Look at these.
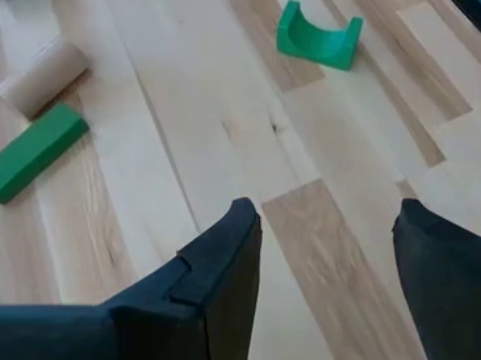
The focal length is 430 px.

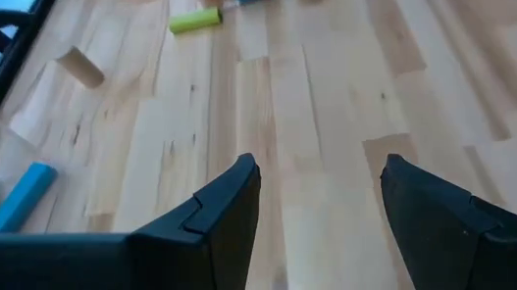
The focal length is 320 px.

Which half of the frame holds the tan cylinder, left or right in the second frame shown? left
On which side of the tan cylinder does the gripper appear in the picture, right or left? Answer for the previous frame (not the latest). right
